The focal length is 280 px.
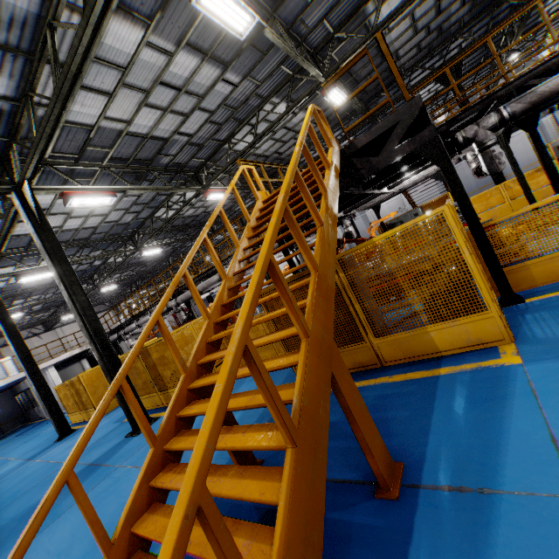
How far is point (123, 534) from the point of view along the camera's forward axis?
9.02 feet

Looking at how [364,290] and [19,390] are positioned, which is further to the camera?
[19,390]

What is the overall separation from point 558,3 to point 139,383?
29.6 meters

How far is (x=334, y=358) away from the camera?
2820mm

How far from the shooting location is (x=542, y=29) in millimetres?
18781

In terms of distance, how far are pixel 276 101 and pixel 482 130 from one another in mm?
8329

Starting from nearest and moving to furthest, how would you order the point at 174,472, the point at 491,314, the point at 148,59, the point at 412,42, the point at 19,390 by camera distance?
the point at 174,472 → the point at 491,314 → the point at 148,59 → the point at 412,42 → the point at 19,390

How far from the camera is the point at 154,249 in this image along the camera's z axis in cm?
1967

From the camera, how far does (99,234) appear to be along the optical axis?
54.0 feet

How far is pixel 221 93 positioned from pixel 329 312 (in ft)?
34.1

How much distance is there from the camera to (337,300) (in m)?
5.35

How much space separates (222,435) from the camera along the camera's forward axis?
2.87 m

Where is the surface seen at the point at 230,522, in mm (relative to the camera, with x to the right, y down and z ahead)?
(-400, 1970, 2264)

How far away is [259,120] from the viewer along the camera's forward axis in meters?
13.0

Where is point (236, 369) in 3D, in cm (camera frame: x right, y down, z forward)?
(-29, 59, 185)

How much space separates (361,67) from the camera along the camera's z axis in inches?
507

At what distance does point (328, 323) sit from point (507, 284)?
4259mm

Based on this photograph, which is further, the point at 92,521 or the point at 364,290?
the point at 364,290

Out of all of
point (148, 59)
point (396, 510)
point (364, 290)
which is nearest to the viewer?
point (396, 510)

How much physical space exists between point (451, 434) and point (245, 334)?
2.71 m

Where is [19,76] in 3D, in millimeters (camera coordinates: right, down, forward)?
(-6039, -4720, 6496)

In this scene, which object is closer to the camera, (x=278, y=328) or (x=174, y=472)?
(x=174, y=472)

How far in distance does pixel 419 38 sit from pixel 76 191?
1601 cm
